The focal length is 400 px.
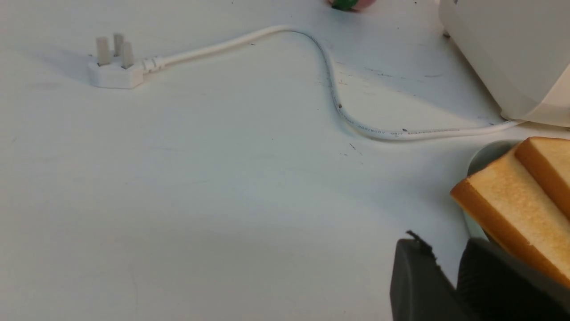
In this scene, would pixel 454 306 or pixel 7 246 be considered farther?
pixel 7 246

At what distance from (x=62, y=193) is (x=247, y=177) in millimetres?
111

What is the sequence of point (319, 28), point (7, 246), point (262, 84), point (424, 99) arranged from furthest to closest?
point (319, 28) → point (424, 99) → point (262, 84) → point (7, 246)

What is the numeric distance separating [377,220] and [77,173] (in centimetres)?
19.3

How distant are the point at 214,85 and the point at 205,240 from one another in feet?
0.505

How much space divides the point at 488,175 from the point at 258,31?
10.22 inches

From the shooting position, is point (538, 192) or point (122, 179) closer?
point (122, 179)

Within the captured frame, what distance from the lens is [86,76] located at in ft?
1.021

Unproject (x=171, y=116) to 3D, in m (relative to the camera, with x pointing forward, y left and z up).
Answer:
(0.299, 0.086, 0.036)

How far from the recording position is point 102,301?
0.196 meters

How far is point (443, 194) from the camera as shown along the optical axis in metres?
0.305

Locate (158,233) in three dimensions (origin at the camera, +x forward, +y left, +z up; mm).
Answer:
(228, 73, -38)

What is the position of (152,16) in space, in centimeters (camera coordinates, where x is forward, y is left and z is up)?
(39.6, 13.2, 14.6)

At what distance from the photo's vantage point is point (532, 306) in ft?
0.280

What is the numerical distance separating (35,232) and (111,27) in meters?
0.224

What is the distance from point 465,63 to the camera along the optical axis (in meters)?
0.479

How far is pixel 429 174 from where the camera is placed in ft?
1.040

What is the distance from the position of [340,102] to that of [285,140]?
78 mm

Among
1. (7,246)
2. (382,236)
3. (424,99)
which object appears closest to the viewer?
(7,246)

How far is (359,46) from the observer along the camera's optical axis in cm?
44.9

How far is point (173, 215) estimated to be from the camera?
23.9 cm

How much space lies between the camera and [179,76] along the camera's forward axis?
1.100ft

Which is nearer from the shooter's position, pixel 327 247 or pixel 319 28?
pixel 327 247
